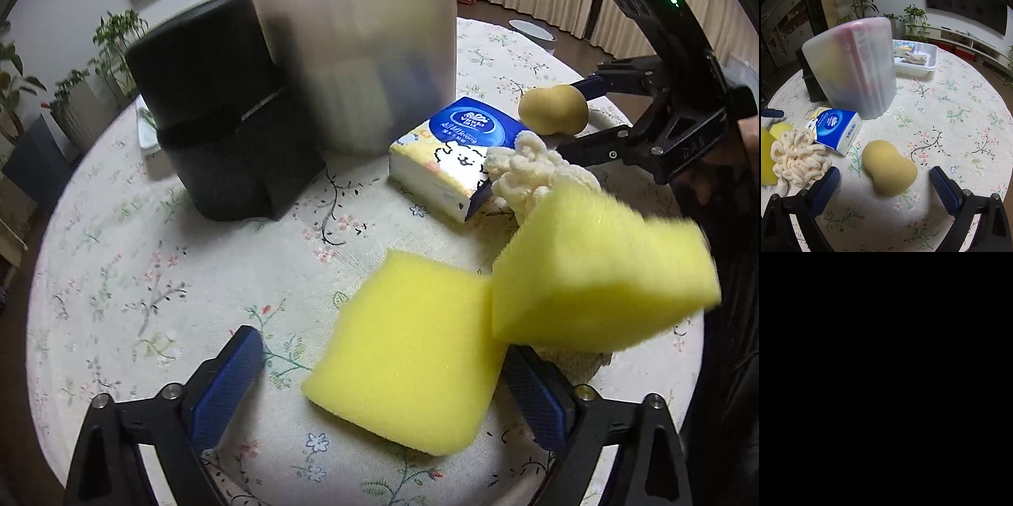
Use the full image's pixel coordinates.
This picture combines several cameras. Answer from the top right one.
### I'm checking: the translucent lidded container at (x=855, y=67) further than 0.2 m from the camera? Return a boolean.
false

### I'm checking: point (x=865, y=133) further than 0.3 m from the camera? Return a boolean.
false

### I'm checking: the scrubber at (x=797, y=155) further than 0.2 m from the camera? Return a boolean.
false

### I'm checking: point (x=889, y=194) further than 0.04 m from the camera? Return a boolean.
true

